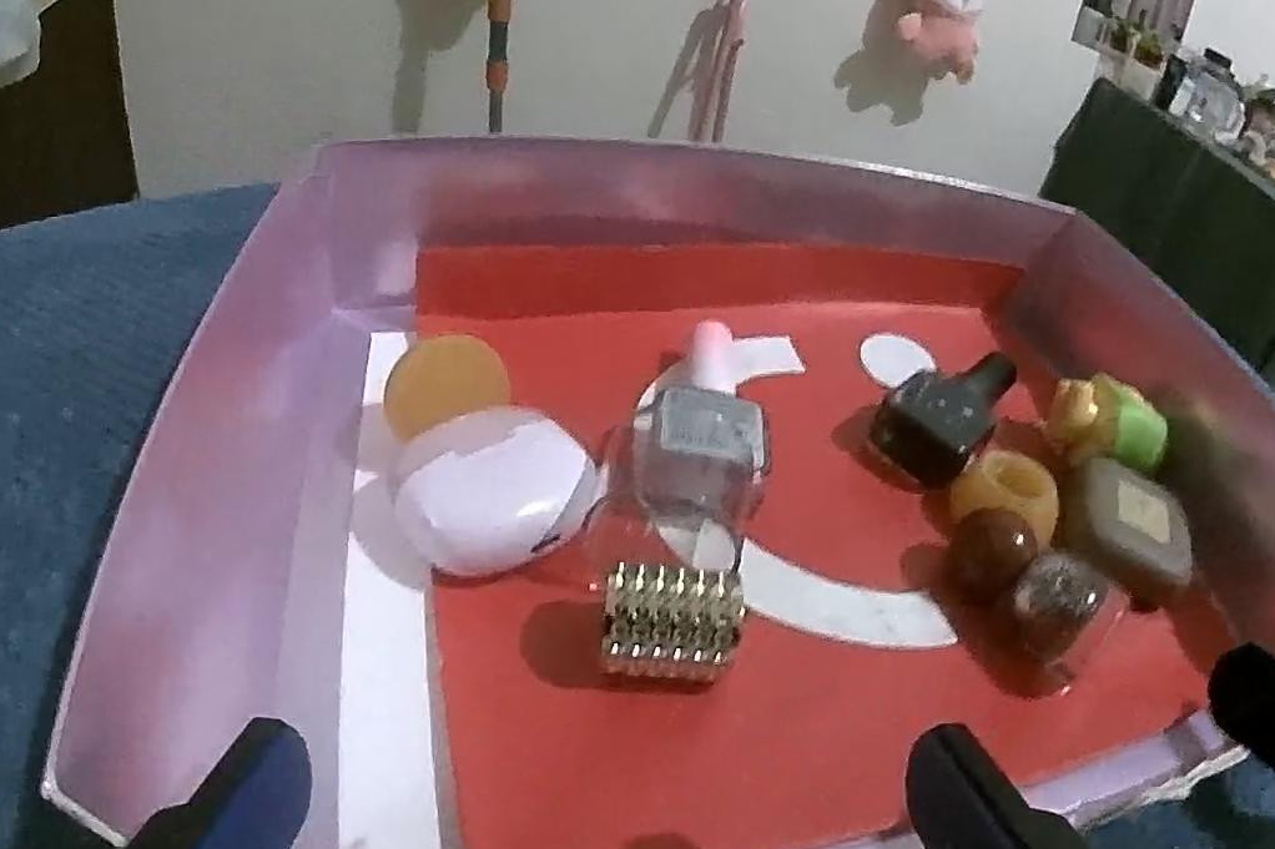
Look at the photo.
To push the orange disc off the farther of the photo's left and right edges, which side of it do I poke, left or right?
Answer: Left
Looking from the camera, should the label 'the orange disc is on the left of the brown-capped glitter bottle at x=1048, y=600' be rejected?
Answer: No
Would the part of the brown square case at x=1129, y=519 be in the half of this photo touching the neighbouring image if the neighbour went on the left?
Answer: No
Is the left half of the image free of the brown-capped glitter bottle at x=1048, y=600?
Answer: Yes
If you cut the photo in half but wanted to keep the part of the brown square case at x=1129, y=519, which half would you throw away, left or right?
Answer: Left
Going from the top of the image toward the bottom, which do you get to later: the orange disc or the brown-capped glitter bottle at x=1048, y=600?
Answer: The brown-capped glitter bottle
